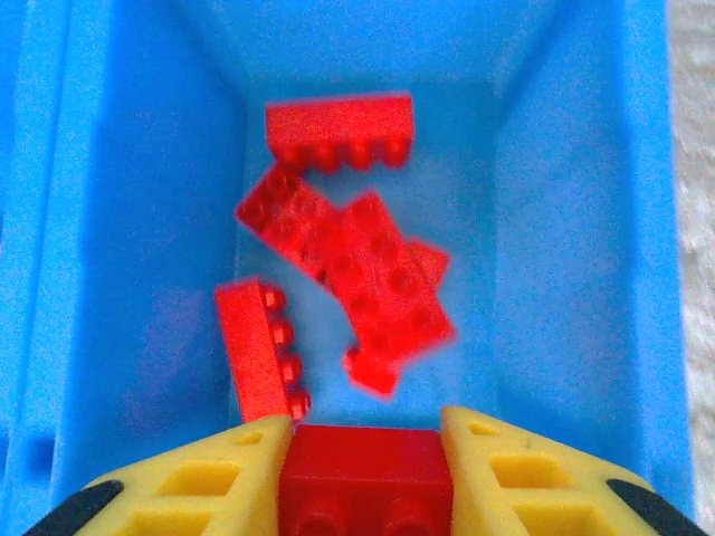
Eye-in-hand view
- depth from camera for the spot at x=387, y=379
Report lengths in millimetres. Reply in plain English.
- 176 mm from the camera.
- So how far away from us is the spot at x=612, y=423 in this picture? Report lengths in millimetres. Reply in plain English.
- Close to 107 mm.
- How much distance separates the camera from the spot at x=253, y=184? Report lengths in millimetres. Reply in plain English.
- It's about 216 mm away.
